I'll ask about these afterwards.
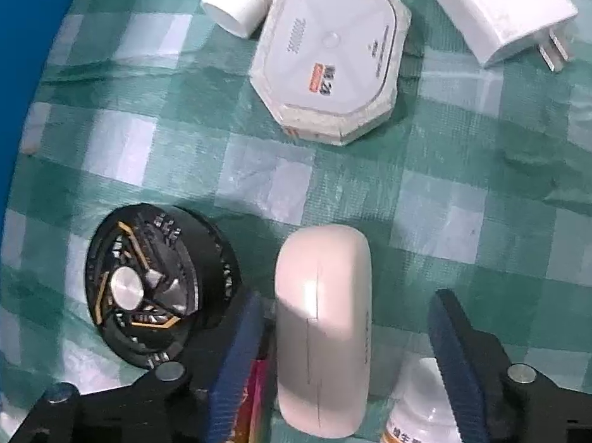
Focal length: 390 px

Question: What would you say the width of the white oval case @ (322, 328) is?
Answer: My estimate is 29 millimetres.

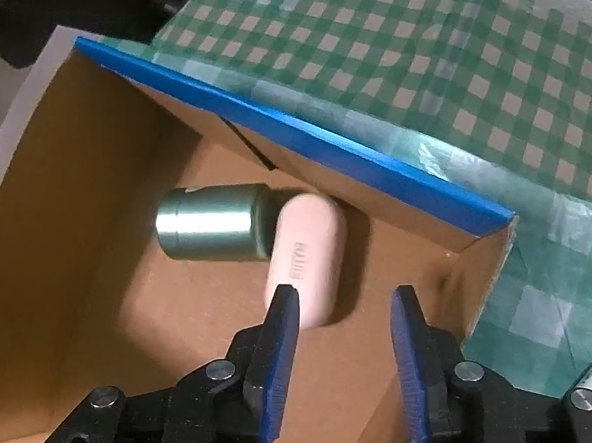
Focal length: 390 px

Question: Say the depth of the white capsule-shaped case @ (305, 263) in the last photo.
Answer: Somewhere near 201 millimetres.

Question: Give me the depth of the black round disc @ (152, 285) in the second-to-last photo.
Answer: Approximately 113 millimetres.

